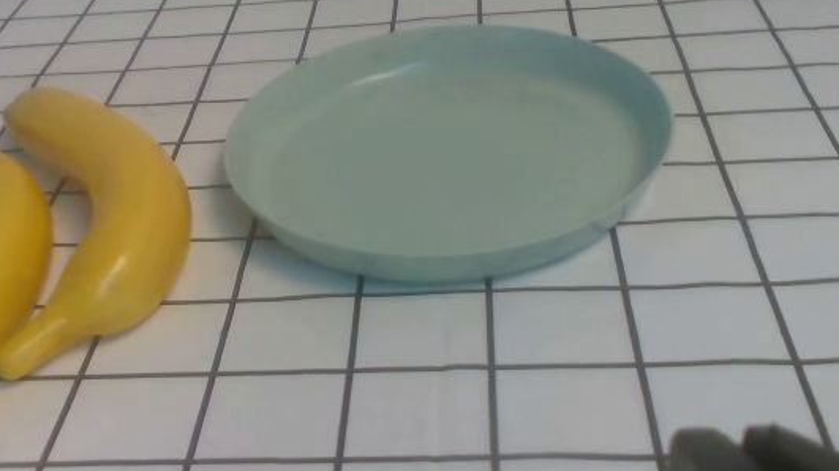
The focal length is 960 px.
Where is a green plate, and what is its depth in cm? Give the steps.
Position in the image: (449, 147)
Opposite edges: (223, 154), (665, 154)
Size in the image = 665 - 223 = 442 px
Physical size ~ 20.0 cm
Distance from the camera = focal length * physical size / size in the image = 960 * 20.0 / 442 = 43.4 cm
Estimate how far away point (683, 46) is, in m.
0.54
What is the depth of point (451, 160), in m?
0.46
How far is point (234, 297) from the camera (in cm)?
40.0
